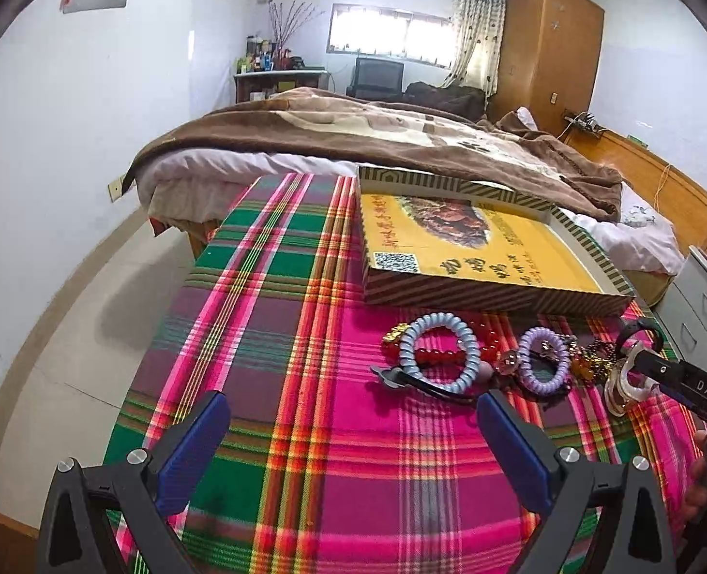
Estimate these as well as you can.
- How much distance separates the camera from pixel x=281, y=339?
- 192 mm
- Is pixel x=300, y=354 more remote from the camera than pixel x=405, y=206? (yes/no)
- no
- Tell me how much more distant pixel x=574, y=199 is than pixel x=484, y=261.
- 485 mm
